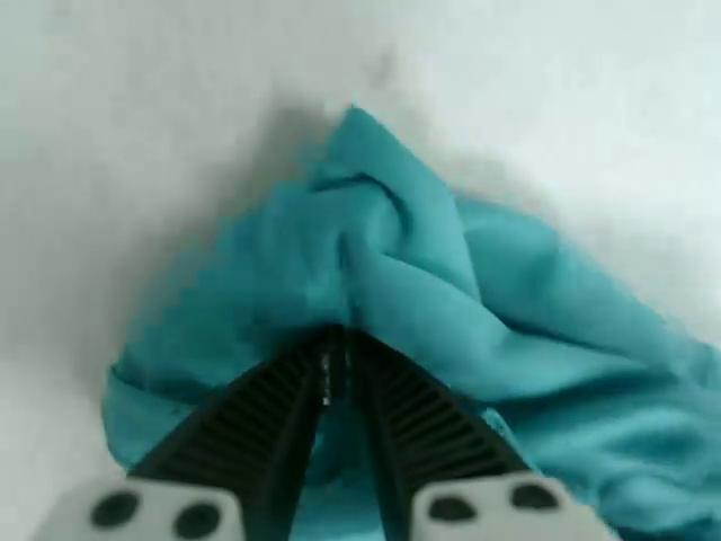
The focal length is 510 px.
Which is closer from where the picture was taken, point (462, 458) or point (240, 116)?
point (462, 458)

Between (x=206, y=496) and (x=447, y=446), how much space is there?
41 mm

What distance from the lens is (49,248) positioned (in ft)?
0.48

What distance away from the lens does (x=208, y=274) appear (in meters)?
0.14

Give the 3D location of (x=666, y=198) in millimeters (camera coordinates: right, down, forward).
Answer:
(82, -20, 142)

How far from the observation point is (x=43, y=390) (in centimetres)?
16.3

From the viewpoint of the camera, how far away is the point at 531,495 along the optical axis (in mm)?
76

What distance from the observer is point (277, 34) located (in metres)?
0.13

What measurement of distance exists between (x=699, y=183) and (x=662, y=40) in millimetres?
40

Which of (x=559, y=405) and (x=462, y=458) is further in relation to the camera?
(x=559, y=405)

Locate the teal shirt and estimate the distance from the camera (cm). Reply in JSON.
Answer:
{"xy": [473, 293], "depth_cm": 13.5}

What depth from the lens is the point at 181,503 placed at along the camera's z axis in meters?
0.07

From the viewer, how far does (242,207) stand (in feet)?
0.47

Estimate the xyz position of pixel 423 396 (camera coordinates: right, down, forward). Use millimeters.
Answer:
(11, 26, 106)

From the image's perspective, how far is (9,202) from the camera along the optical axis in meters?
0.14

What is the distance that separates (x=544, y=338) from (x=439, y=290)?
0.112 feet

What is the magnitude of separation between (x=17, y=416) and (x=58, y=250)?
0.06 meters

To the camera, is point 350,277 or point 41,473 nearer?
point 350,277
